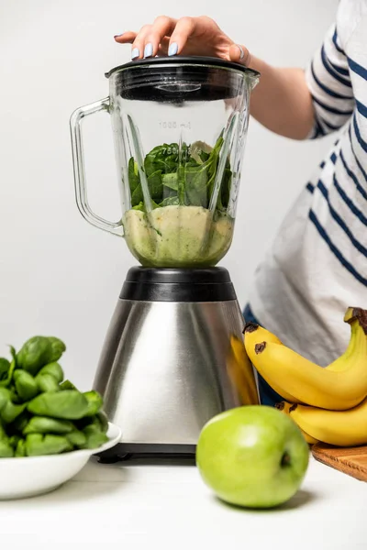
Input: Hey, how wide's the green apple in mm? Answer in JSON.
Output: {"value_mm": 82}
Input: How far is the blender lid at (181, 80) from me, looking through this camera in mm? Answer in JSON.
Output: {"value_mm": 998}
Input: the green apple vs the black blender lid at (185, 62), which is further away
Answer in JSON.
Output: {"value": "black blender lid"}
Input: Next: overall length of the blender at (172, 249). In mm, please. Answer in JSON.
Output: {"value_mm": 377}
